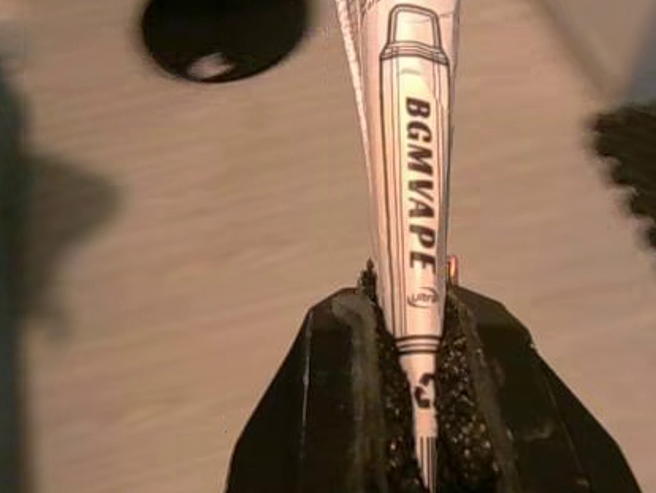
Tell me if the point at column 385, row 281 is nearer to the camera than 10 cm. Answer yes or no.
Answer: Yes
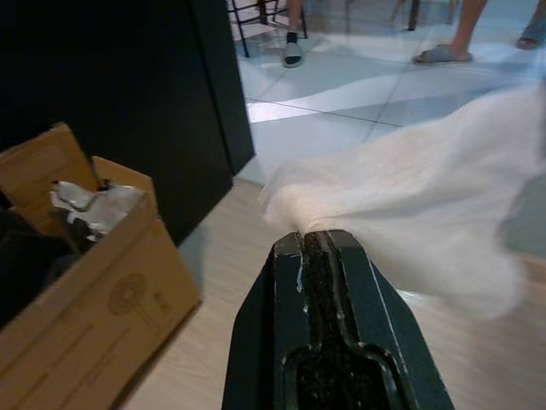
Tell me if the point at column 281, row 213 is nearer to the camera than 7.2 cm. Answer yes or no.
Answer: No
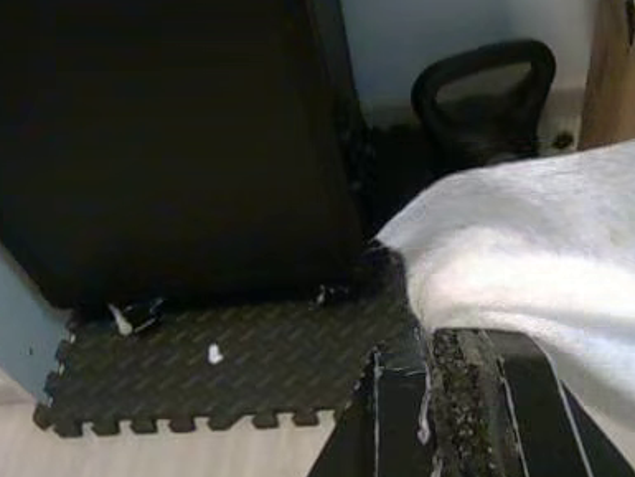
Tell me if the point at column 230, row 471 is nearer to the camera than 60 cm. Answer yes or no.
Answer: No
